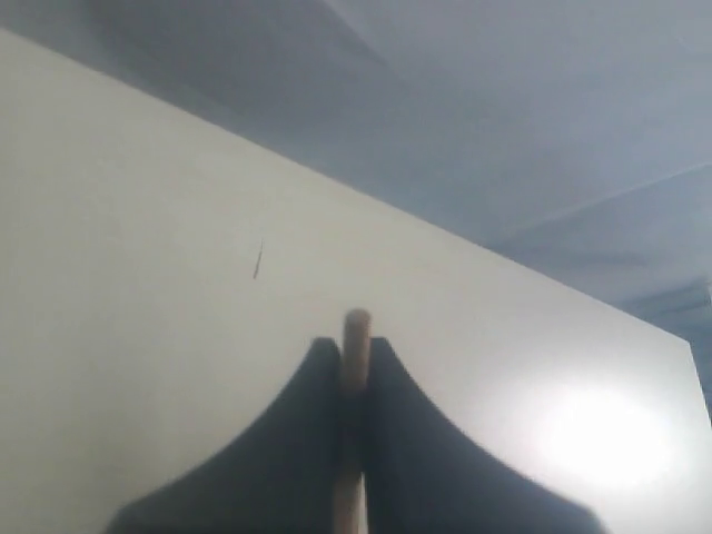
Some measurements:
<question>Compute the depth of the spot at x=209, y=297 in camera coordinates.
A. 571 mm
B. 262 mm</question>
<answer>B</answer>
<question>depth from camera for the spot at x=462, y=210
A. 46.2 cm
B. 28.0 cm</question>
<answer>A</answer>
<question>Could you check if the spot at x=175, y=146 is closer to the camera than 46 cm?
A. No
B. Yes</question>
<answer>B</answer>
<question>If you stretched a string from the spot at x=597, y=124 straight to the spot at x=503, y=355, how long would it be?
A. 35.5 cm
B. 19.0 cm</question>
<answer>B</answer>
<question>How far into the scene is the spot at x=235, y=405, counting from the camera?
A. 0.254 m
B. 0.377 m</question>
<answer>A</answer>
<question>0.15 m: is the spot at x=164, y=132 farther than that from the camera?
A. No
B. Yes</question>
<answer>B</answer>
